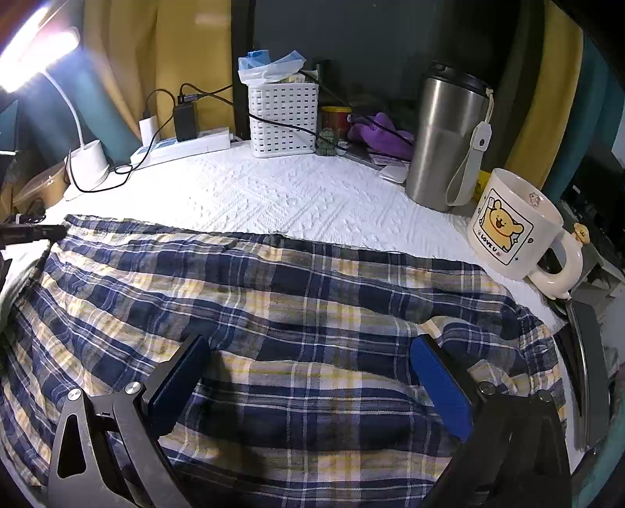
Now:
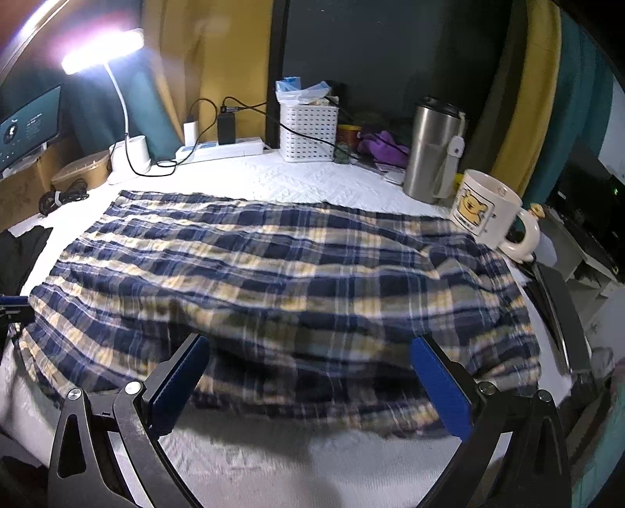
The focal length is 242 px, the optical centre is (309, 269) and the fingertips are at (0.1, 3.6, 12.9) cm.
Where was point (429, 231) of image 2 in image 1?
[445, 287]
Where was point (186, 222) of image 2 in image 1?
[105, 268]
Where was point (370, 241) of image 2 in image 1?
[342, 319]
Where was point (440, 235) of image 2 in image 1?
[463, 294]
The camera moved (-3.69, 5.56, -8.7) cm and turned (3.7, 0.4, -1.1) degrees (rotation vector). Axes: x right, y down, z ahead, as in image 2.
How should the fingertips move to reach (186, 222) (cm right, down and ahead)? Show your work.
Match in image 1: (105, 268)
Lens distortion: too large to triangulate
Estimated depth ~ 23.2 cm
Right of the camera ~ -13.2 cm
Down from the camera ~ -5.0 cm
Offset = (right, down, depth) - fingertips = (-13.2, -5.0, 23.2) - (0.1, 3.6, 12.9) = (-13.3, -8.6, 10.3) cm
Would closing now pinch that exact spot? no
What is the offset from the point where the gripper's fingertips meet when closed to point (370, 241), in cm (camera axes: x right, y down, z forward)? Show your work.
Match in image 1: (342, 319)
Lens distortion: small
Corrected for the turn = (342, 319) rotated by (-3.7, -0.4, 1.1) degrees = (340, 336)
Parallax in y = 336 - 241 = 95 px
Pixels from centre = 336 - 269 = 67 px
Depth = (focal length * move down - pixels from centre * move ahead) / parallax = (242 * 5.56 - 67 * (-8.7)) / 95 = (1345.52 - (-582.9)) / 95 = 1928.42 / 95 = 20.3 cm
Right of the camera = (x - centre x) * depth / focal length = (370 - 309) * 20.3 / 242 = 5.1 cm
Down from the camera = (y - centre y) * depth / focal length = (241 - 269) * 20.3 / 242 = -2.3 cm
Offset = (right, down, depth) - fingertips = (5.1, -2.3, 20.3) - (0.1, 3.6, 12.9) = (5.0, -5.9, 7.4) cm
Would closing now pinch that exact spot? no
